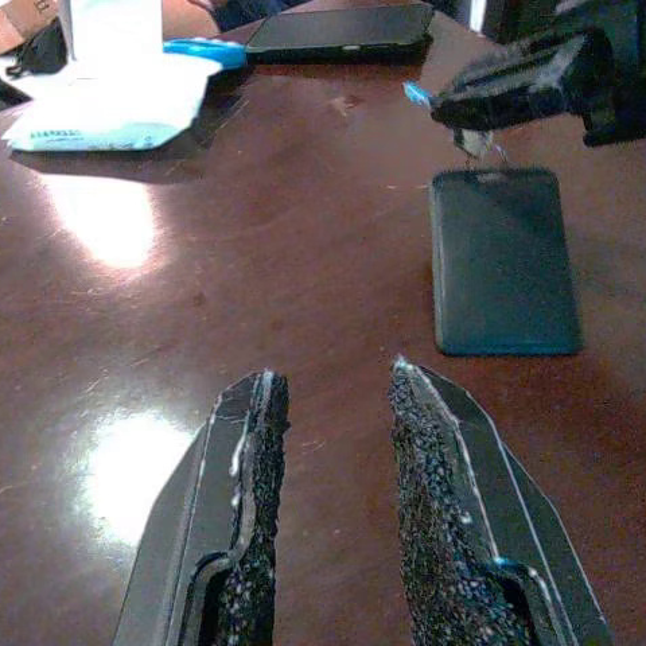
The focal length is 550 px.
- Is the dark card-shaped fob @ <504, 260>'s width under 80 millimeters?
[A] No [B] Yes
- [B] Yes
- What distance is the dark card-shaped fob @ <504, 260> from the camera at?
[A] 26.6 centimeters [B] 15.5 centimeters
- [A] 26.6 centimeters
